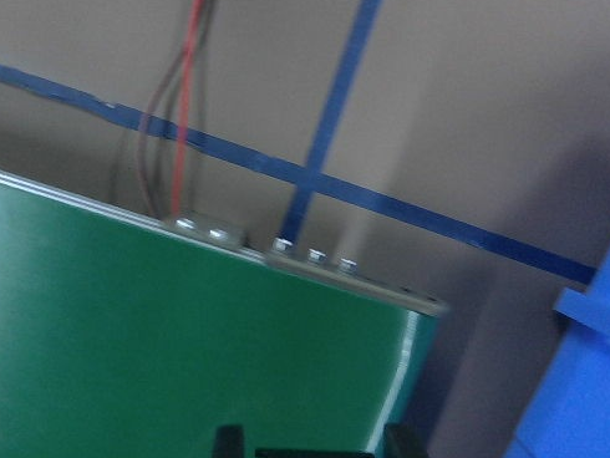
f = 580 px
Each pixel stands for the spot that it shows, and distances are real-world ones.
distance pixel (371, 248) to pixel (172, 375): 0.13 metres
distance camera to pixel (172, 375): 0.23 metres
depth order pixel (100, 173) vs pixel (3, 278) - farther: pixel (100, 173)
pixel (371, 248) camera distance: 0.31 metres
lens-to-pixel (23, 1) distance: 0.28 metres
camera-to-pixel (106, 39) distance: 0.29 metres
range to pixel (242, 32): 0.29 metres
